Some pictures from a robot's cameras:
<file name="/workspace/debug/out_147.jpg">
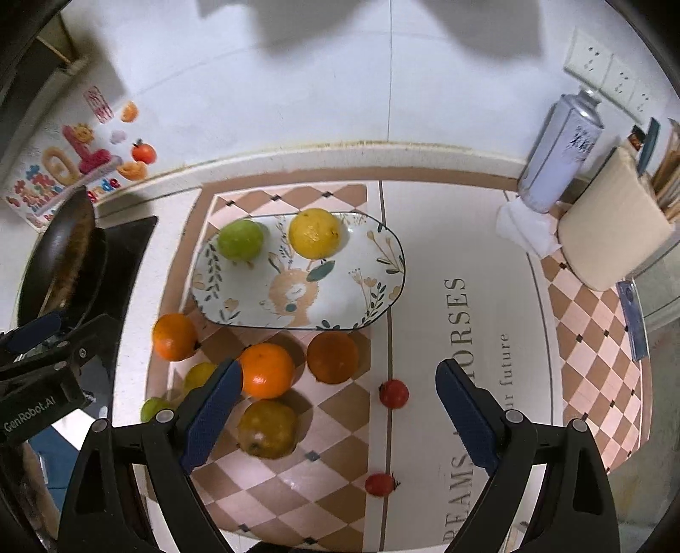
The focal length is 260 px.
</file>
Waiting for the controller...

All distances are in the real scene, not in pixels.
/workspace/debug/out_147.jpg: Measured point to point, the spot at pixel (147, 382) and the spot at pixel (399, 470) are 13.9 inches apart.
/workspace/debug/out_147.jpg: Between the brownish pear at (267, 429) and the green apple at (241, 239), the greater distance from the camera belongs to the green apple.
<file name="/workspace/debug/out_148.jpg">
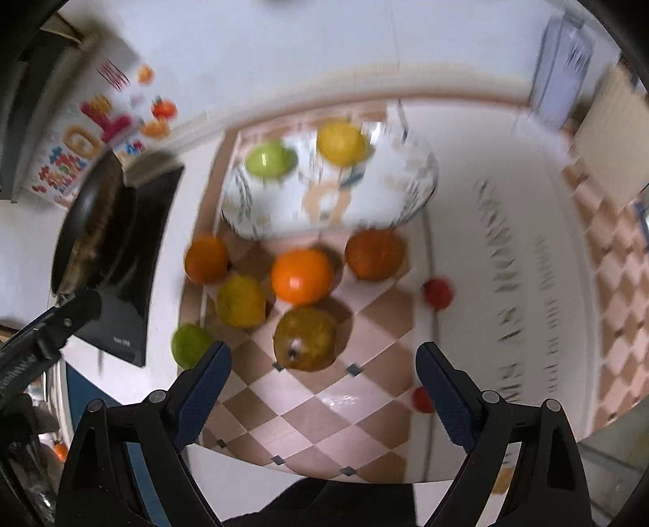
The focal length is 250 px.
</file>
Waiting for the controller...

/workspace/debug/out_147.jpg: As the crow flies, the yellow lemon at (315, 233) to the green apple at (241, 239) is 3.8 inches.
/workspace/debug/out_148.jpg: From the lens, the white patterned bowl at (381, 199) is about 10.8 inches away.
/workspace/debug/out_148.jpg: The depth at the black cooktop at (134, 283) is 14.8 inches.
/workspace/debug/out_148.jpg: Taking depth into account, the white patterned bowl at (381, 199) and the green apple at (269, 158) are 5.9 inches apart.
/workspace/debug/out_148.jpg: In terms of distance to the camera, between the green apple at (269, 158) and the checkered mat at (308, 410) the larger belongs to the green apple.
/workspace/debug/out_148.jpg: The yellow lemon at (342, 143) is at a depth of 9.9 inches.
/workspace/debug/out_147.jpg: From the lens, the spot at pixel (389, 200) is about 14.7 inches away.
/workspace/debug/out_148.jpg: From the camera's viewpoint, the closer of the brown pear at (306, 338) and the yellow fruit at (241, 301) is the brown pear.
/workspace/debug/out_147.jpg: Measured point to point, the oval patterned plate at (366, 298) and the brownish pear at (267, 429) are 7.1 inches apart.
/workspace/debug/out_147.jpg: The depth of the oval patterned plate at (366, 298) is 12.0 inches.
